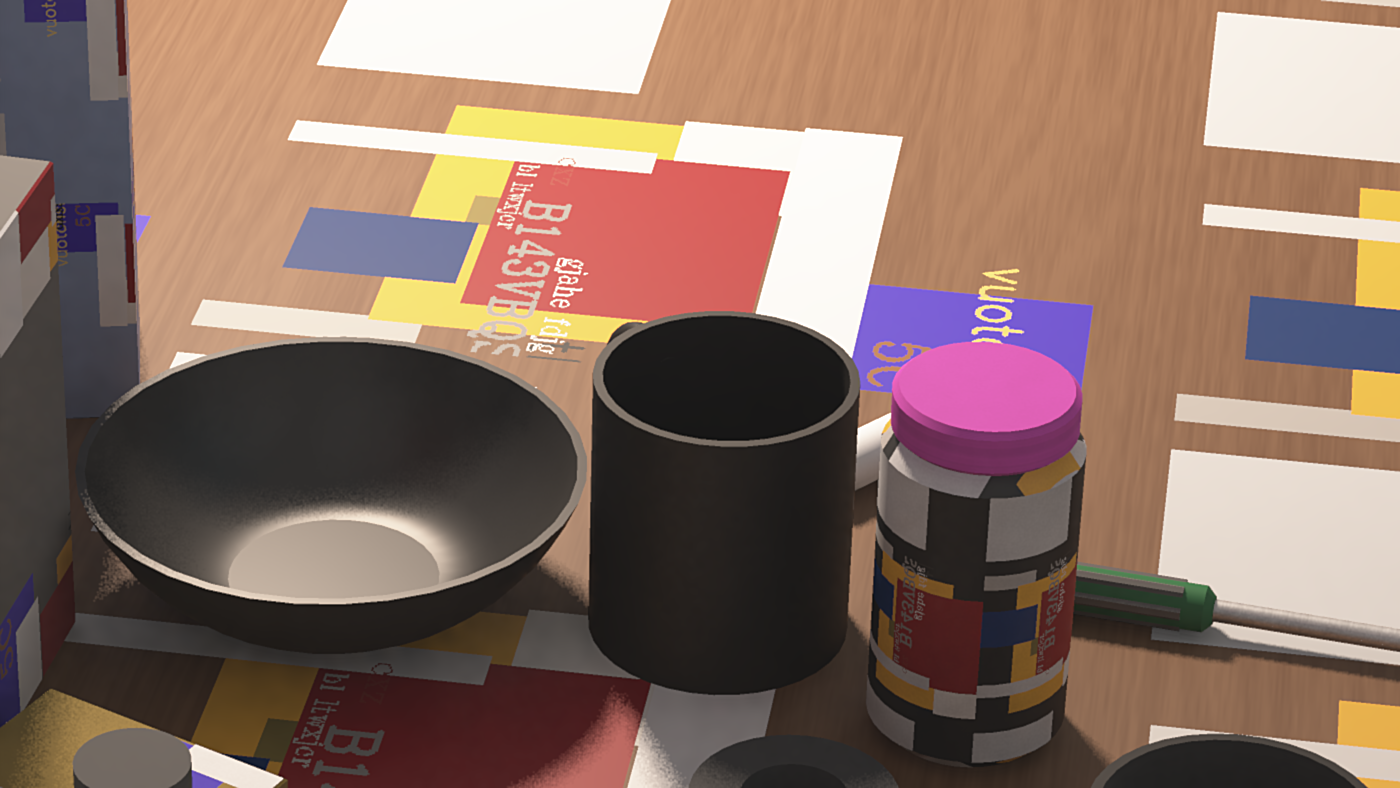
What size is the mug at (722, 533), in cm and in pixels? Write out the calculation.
Actual size ≈ 12.1 cm
Edges: (720, 694), (727, 311)
Apparent size = √((727 - 720)² + (694 - 311)²) = 383 px
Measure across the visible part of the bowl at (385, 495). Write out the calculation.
Actual size ≈ 15.5 cm
Edges: (79, 495), (580, 495)
Apparent size = 580 - 79 = 501 px
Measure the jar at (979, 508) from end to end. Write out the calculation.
Actual size ≈ 12.8 cm
Edges: (965, 766), (989, 342)
Apparent size = √((989 - 965)² + (766 - 342)²) = 425 px
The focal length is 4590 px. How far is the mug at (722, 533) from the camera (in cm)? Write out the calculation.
Distance from the camera = focal length · actual size / apparent size = 4590 · 12.1 / 383 = 145.0 cm
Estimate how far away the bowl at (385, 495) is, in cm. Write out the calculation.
Distance from the camera = focal length · actual size / apparent size = 4590 · 15.5 / 501 = 142.0 cm
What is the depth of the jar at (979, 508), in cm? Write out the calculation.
Distance from the camera = focal length · actual size / apparent size = 4590 · 12.8 / 425 = 138.2 cm
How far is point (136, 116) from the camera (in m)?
1.74
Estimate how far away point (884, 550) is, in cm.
136.4
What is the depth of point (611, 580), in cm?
141.7
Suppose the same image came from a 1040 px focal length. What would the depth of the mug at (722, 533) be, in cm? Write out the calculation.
Distance from the camera = focal length · actual size / apparent size = 1040 · 12.1 / 383 = 32.9 cm
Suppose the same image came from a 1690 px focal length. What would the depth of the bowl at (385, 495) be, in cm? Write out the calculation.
Distance from the camera = focal length · actual size / apparent size = 1690 · 15.5 / 501 = 52.3 cm
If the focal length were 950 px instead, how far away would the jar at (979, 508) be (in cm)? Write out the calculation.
Distance from the camera = focal length · actual size / apparent size = 950 · 12.8 / 425 = 28.6 cm
